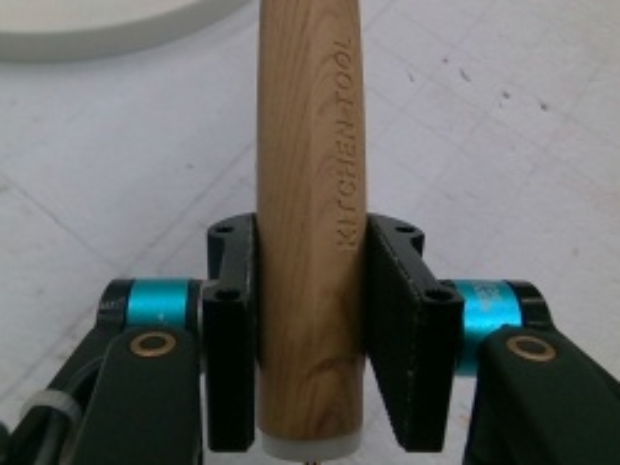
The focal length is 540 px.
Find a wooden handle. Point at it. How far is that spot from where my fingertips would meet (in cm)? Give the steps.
Where the fingertips would meet: at (305, 273), depth ≈ 11.4 cm
Wooden handle: at (312, 95), depth ≈ 8.3 cm
Ahead = object depth - fingertip depth = 8.3 - 11.4 = -3.1 cm
Right of the fingertips ≈ -0.1 cm
Down from the fingertips ≈ -2.9 cm
Straight-line distance = sqrt(ahead^2 + right^2 + down^2) = sqrt((-3.1)^2 + (-0.1)^2 + (-2.9)^2) = 4.2 cm
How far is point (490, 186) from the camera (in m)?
0.177
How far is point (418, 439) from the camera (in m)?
0.074
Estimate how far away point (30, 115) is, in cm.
17.2
